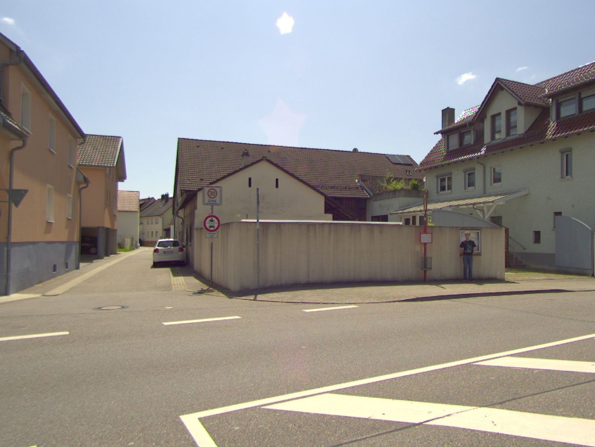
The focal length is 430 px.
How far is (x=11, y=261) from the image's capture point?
1364 centimetres

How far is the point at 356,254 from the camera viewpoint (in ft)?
47.1

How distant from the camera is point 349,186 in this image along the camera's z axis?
35.2 meters

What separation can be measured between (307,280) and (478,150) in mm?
18148

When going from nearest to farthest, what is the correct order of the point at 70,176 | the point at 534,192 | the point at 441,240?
the point at 441,240 < the point at 70,176 < the point at 534,192

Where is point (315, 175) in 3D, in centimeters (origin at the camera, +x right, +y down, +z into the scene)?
(153, -391, 3600)

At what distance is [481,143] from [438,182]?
4.87 m

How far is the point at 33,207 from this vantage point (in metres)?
15.8

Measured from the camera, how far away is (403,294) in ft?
35.8

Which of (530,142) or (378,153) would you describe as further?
(378,153)

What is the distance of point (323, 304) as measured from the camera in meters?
9.74

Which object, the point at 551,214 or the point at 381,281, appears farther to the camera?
the point at 551,214

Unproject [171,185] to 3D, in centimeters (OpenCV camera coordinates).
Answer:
(-1249, -365, 4250)

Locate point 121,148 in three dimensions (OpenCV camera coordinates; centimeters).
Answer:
(-1609, -655, 3944)

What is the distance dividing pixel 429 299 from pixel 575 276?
1104cm

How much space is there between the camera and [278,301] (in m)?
10.4

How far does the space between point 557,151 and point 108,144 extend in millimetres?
32325

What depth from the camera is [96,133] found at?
122ft

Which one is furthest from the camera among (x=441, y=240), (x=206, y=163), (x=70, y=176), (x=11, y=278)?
(x=206, y=163)

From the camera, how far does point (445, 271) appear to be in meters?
15.6

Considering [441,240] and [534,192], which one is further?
[534,192]

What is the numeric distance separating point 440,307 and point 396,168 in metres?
32.8

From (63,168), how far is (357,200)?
74.5 feet
